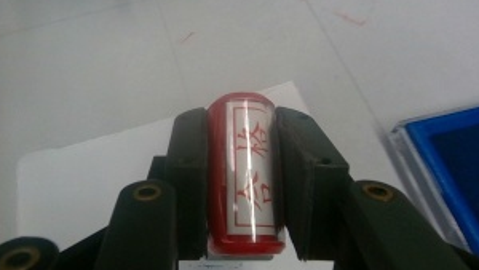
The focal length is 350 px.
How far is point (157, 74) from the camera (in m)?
0.20
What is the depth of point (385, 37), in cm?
20.8
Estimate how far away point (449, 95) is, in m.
0.19
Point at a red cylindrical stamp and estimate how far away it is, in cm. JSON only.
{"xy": [245, 192], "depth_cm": 8.3}
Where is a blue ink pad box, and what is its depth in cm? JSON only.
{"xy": [473, 150], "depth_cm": 15.7}
